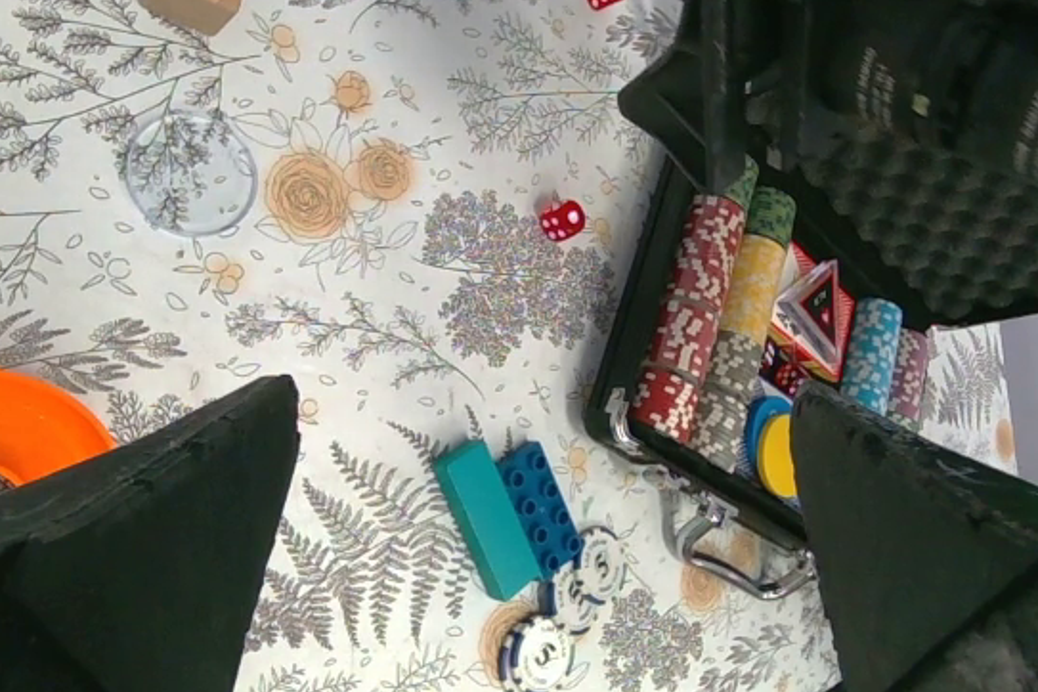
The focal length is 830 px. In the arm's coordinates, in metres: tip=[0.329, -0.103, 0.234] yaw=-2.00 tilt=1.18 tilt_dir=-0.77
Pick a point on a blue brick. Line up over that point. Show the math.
Blue brick: pixel (469, 473)
Spot straight below the gripper: (174, 418)
Gap right in the image ≈ 0.131 m
Gap up in the image ≈ -0.022 m
Image right, in the arm's axes = (cos(yaw), sin(yaw)) = (cos(-2.00), sin(-2.00)) = (-0.416, -0.909)
Image up, in the arm's axes = (-sin(yaw), cos(yaw)) = (0.909, -0.416)
Move = gap right · image right + gap up · image up = 0.131 · (-0.416, -0.909) + (-0.022) · (0.909, -0.416) = (-0.074, -0.110) m
Target = tip + move = (0.329, -0.103) + (-0.074, -0.110) = (0.255, -0.213) m
Distance to move = √((-0.074)² + (-0.110)²) = 0.133 m
Lined up before the move (within 0.02 m)? 0.133 ≥ 0.02, so no
